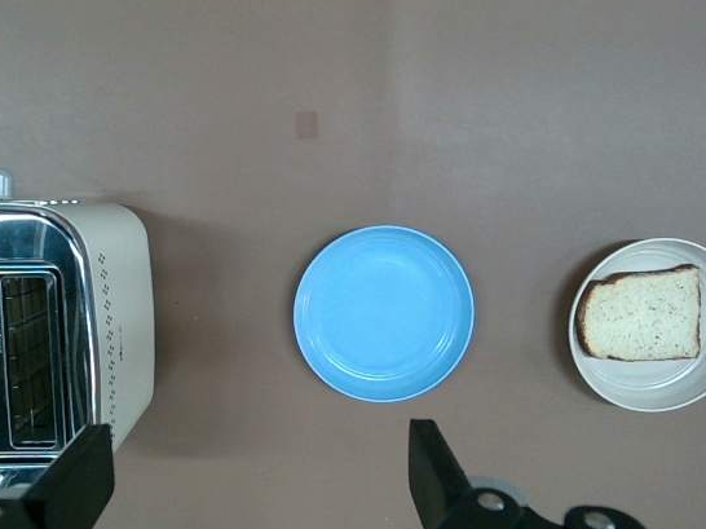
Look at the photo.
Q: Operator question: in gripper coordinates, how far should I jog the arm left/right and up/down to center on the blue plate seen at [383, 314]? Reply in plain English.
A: Move 10.7 cm to the right and 5.3 cm down.
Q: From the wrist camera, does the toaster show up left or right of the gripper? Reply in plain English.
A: It's left for the toaster.
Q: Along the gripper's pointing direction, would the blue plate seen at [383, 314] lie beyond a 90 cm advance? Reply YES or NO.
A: NO
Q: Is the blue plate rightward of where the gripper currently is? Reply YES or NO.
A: YES
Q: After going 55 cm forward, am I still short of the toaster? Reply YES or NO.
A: NO
